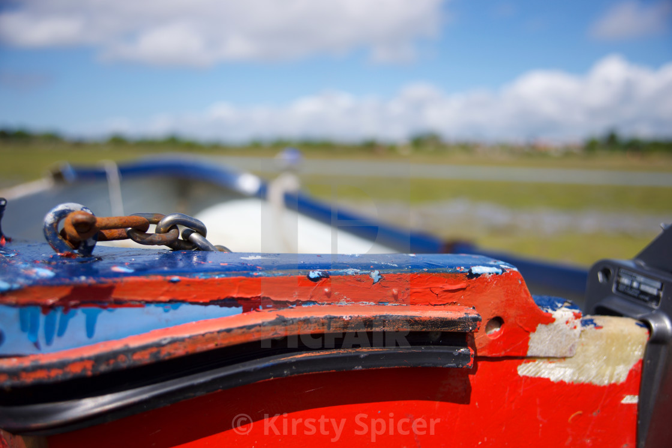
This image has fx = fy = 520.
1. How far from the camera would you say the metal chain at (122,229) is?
approximately 39.8 centimetres
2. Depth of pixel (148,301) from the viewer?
approximately 37.3 centimetres
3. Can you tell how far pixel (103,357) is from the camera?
approximately 35.8 centimetres
